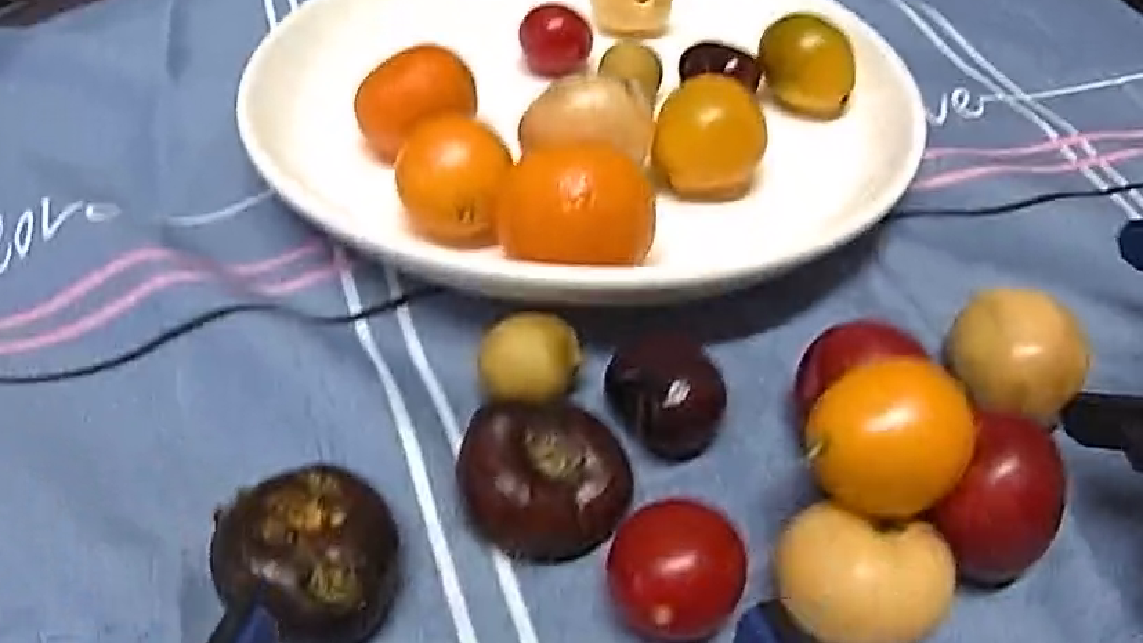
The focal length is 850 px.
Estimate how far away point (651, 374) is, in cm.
21.4
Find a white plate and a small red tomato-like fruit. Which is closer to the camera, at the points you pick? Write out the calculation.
White plate: pixel (828, 179), depth ≈ 28.5 cm
Small red tomato-like fruit: pixel (675, 553), depth ≈ 17.5 cm
Depths: 17.5 < 28.5
Closer: small red tomato-like fruit
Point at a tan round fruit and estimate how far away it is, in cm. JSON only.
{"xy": [865, 591], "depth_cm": 16.1}
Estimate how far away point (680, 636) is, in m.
0.18
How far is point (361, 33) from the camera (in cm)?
34.3
